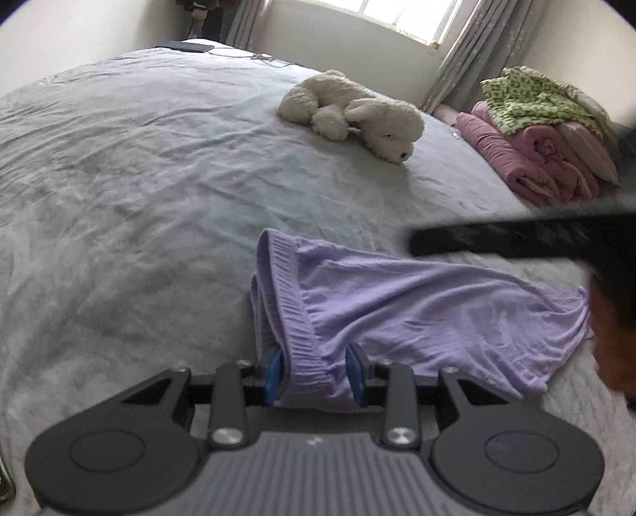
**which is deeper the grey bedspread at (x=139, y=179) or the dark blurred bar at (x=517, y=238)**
The grey bedspread.

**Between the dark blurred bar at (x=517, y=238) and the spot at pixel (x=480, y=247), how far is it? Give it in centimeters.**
3.1 centimeters.

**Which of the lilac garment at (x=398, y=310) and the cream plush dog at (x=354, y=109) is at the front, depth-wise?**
The lilac garment.

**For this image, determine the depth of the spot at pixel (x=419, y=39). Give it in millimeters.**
1695 millimeters.

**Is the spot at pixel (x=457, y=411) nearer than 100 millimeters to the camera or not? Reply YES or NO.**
YES.

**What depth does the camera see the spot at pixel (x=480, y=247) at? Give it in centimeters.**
14.5 centimeters.

